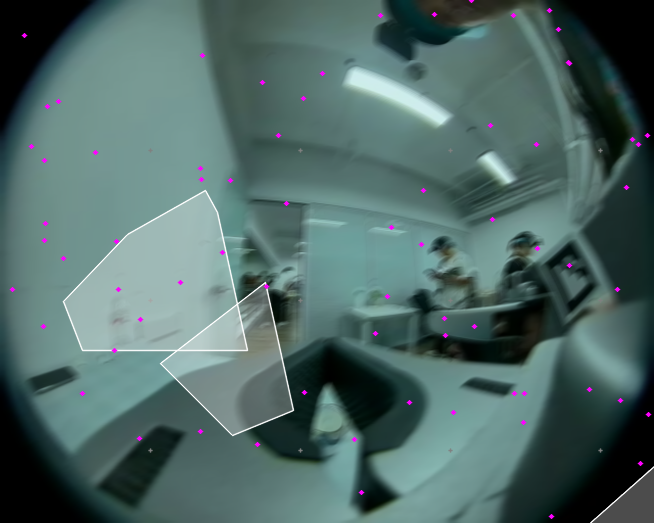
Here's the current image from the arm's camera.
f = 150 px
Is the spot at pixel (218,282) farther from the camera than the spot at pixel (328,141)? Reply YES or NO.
NO

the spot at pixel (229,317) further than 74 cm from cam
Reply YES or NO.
YES

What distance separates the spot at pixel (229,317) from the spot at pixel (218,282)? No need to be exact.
49 cm

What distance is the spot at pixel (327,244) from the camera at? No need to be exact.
231 cm

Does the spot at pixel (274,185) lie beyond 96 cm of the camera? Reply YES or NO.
YES

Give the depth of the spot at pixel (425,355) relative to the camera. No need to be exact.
181 cm

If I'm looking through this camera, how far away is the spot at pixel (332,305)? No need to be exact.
218 cm

